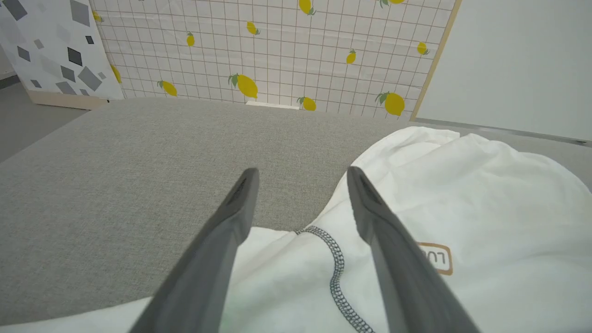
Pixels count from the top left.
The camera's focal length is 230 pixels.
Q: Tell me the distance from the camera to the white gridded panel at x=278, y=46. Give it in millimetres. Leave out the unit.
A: 815
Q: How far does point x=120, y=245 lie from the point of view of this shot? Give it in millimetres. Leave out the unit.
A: 183
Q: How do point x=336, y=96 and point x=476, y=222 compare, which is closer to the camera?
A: point x=476, y=222
